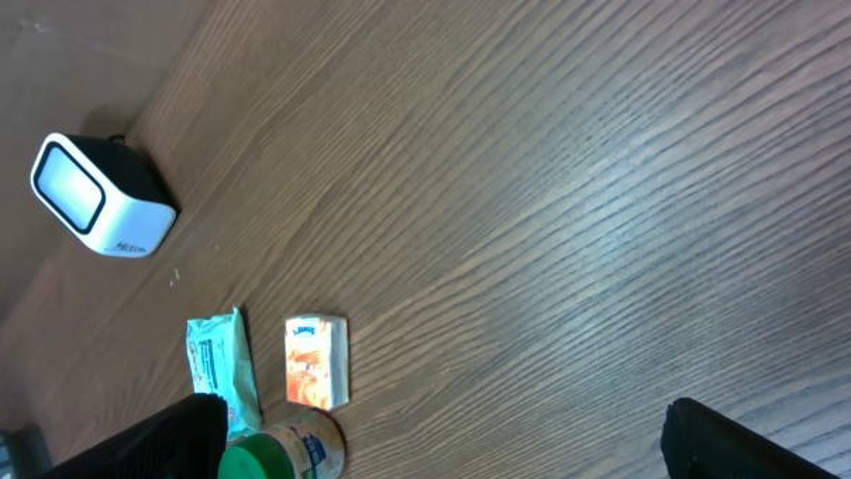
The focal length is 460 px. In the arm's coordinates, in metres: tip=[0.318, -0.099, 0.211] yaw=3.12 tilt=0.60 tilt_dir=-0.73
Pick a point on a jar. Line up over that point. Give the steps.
Jar: at (283, 464)
Going straight down, the gripper lands at: (609, 291)
Gap right in the image ≈ -0.222 m
Gap up in the image ≈ -0.140 m
Image right, in the arm's axes = (cos(yaw), sin(yaw)) = (cos(3.12), sin(3.12)) = (-1.000, 0.022)
Image up, in the arm's axes = (-sin(yaw), cos(yaw)) = (-0.022, -1.000)
Move = gap right × image right + gap up × image up = -0.222 × (-1.000, 0.022) + (-0.140) × (-0.022, -1.000) = (0.225, 0.135) m
Target = tip + move = (0.318, -0.099) + (0.225, 0.135) = (0.543, 0.036) m
Length of the move = √(0.225² + 0.135²) = 0.262 m
Lined up already (within 0.02 m)? 0.262 ≥ 0.02, so no
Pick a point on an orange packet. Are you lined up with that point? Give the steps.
Orange packet: at (314, 331)
Going straight down, the gripper lands at: (609, 291)
Gap right in the image ≈ -0.231 m
Gap up in the image ≈ -0.047 m
Image right, in the arm's axes = (cos(yaw), sin(yaw)) = (cos(3.12), sin(3.12)) = (-1.000, 0.022)
Image up, in the arm's axes = (-sin(yaw), cos(yaw)) = (-0.022, -1.000)
Move = gap right × image right + gap up × image up = -0.231 × (-1.000, 0.022) + (-0.047) × (-0.022, -1.000) = (0.232, 0.042) m
Target = tip + move = (0.318, -0.099) + (0.232, 0.042) = (0.550, -0.057) m
Length of the move = √(0.232² + 0.042²) = 0.236 m
Lined up (within 0.02 m)? 0.236 ≥ 0.02, so no
